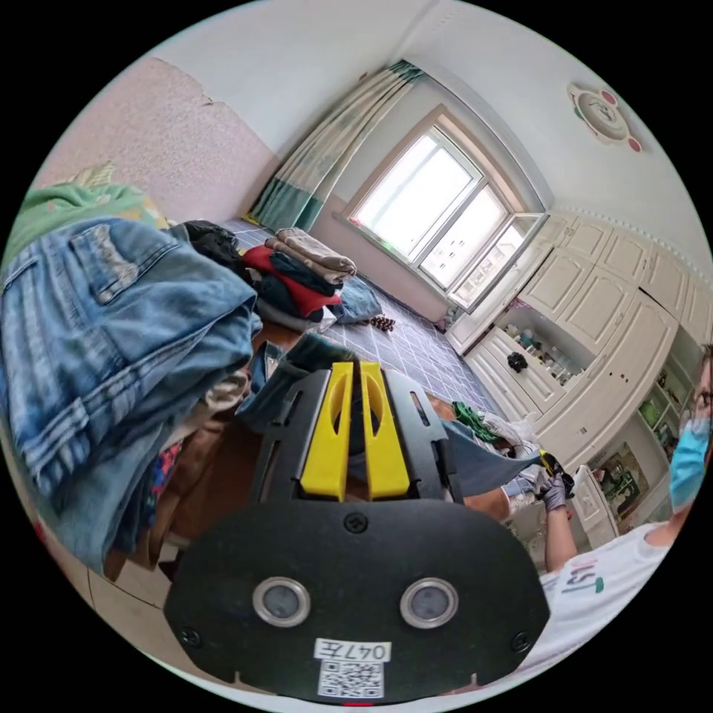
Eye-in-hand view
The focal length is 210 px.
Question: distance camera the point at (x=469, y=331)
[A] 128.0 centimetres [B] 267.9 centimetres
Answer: B

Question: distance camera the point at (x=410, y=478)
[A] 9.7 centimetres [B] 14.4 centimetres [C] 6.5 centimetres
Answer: C

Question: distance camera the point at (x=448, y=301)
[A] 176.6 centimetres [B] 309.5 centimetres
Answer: B

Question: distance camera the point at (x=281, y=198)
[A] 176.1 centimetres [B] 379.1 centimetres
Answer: A

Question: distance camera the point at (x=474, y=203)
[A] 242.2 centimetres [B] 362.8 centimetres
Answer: A

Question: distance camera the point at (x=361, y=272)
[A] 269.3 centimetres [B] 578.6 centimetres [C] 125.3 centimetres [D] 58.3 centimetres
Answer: A

